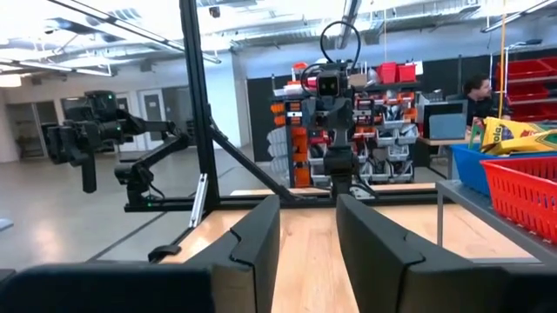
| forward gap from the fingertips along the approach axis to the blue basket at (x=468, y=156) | 25.6 cm. |
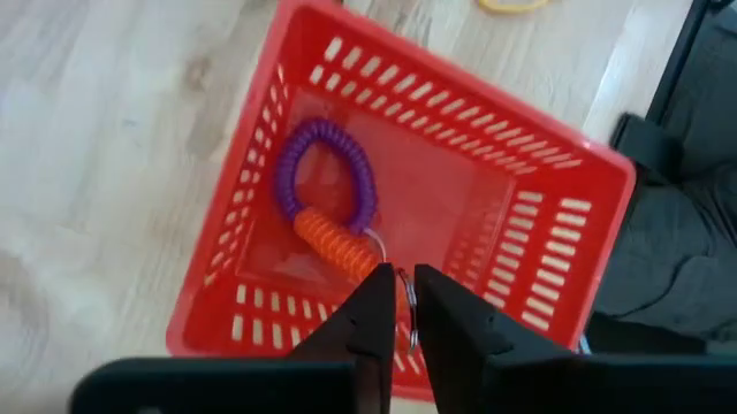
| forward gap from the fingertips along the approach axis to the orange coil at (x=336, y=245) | 3.5 cm. |
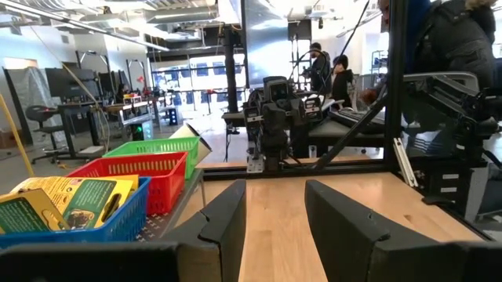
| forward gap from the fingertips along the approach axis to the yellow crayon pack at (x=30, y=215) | 8.8 cm. |
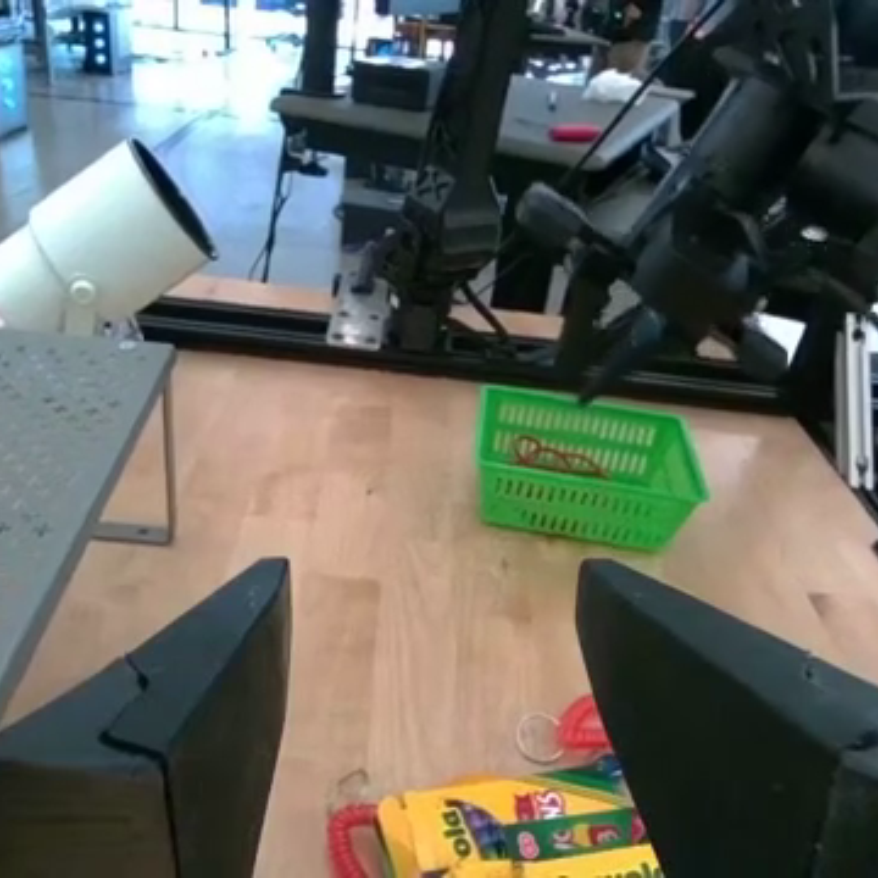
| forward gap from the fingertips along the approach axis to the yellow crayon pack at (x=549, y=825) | 16.2 cm. |
